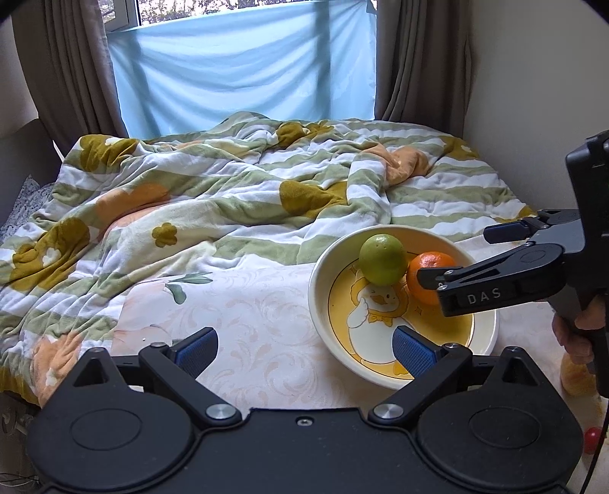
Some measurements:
The blue sheet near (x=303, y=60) lies at roughly 1076 mm from the camera.
Relative to the camera, the green fruit sits at a depth of 270 mm.
Width-wise, the green fruit comes in at 48 mm.
